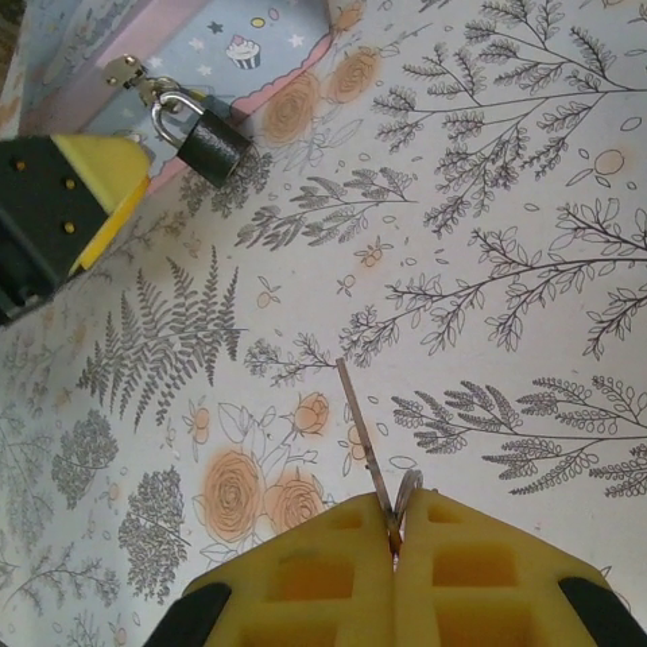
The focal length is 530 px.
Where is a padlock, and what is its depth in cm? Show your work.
Position in the image: (213, 148)
Opposite edges: (155, 103), (236, 167)
Size in the image = sqrt((236 - 155)^2 + (167 - 103)^2) = 103 px
Actual size ≈ 5.3 cm
Distance from the camera = focal length * actual size / size in the image = 530 * 5.3 / 103 = 27.3 cm
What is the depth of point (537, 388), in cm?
16.7
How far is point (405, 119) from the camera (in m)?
0.227
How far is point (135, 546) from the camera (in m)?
0.267
